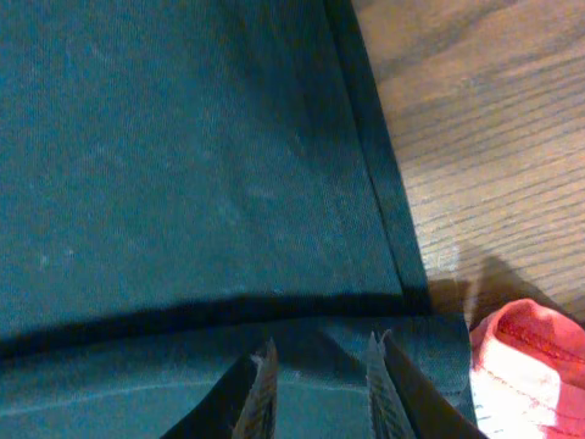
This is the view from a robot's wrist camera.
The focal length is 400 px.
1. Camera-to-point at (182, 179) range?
0.152 m
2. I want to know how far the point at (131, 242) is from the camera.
0.162 m
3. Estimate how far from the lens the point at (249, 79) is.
0.138 m
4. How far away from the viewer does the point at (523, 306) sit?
0.145 m
